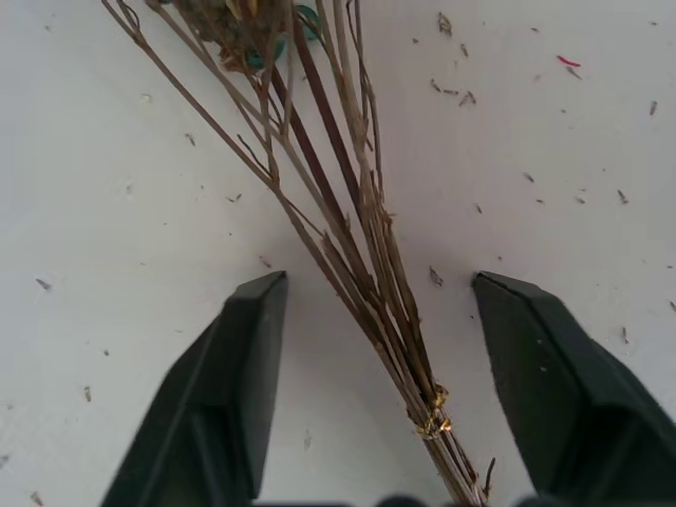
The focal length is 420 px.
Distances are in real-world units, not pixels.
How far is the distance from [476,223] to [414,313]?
1.18 inches

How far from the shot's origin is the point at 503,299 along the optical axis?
9.3 centimetres

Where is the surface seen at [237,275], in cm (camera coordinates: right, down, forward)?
(-2.7, 0.5, 11.0)

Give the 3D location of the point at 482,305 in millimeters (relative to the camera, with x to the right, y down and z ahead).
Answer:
(36, 13, 107)

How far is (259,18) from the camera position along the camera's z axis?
9.6 centimetres

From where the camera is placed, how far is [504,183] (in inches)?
4.47

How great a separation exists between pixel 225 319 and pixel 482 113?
8.8cm

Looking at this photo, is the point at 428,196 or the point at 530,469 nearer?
the point at 530,469

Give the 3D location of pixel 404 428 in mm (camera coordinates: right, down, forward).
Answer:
(16, 44, 105)

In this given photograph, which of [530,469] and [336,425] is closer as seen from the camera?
[530,469]

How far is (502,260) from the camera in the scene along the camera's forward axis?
11.1 cm

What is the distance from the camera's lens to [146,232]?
0.113m

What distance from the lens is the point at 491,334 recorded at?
10.1 cm

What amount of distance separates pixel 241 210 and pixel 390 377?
5.8cm

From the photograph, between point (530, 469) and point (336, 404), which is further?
point (336, 404)

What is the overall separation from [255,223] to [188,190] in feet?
0.067

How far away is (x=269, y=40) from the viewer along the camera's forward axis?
9.8 centimetres

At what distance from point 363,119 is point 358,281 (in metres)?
0.043

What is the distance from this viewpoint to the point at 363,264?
0.338 ft

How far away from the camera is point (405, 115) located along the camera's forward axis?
115 mm

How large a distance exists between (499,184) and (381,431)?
0.238ft
